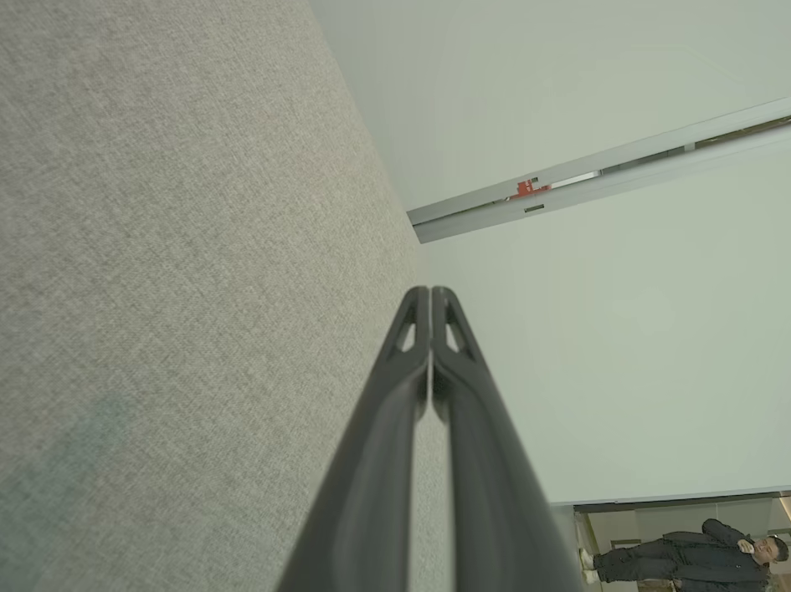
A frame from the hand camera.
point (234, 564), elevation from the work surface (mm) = 0
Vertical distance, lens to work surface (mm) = 154
